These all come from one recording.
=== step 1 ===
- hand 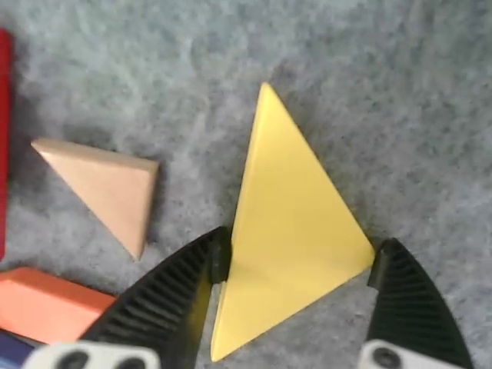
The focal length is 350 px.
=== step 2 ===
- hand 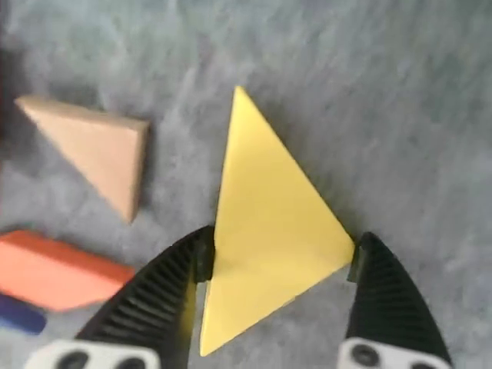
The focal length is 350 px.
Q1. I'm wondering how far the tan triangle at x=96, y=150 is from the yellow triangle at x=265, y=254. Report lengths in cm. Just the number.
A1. 6.2

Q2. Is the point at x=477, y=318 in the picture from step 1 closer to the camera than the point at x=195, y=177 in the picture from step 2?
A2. No.

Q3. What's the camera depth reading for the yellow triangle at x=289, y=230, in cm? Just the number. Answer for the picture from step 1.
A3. 10.9

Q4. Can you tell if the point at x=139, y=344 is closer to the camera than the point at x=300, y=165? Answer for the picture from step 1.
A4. Yes.

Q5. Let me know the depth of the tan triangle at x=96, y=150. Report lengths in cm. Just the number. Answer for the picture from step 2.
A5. 10.3

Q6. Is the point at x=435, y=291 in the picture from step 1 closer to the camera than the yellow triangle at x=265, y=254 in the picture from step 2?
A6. Yes.

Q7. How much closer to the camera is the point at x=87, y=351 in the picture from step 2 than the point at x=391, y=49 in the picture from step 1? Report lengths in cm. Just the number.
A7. 2.4

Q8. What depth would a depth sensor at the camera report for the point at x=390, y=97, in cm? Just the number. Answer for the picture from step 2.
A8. 10.1

